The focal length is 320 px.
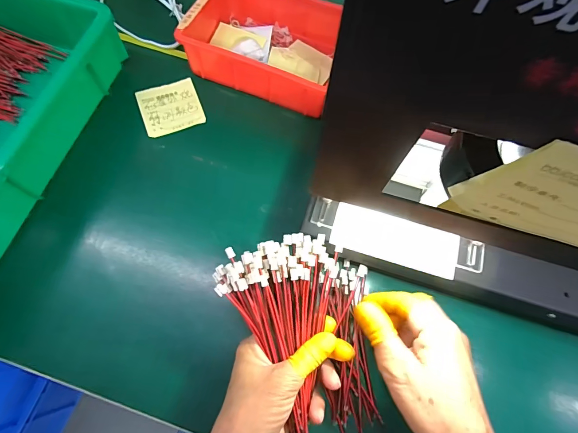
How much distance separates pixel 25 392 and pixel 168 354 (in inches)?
27.43

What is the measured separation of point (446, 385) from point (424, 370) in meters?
0.015

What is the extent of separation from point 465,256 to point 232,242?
231mm

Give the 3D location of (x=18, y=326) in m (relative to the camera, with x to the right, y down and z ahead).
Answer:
(-0.277, 0.113, 0.333)

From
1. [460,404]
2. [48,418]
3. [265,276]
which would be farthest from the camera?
[48,418]

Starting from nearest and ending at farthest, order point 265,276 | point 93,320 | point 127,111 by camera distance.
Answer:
1. point 265,276
2. point 93,320
3. point 127,111

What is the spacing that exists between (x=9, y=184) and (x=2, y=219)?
0.127 ft

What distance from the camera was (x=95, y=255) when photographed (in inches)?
13.82

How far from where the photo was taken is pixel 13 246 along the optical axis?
35.0cm

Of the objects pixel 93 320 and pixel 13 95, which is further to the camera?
pixel 13 95

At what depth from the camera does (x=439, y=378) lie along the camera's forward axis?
21.6cm

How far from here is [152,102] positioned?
418 mm

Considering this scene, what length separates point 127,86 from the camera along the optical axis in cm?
42.5

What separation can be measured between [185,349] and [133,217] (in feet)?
0.520

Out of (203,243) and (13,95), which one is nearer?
(203,243)

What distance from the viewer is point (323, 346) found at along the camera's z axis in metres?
0.255

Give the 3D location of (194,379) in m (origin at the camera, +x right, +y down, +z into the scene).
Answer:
(-0.089, 0.153, 0.305)

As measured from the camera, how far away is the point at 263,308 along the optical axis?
0.861ft

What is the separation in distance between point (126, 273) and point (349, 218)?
9.35 inches

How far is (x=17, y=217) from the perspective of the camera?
0.344 meters

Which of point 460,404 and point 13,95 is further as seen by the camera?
point 13,95

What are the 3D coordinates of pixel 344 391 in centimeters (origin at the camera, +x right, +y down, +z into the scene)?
(5.1, 15.9, 29.5)

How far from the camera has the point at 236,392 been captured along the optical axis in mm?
242
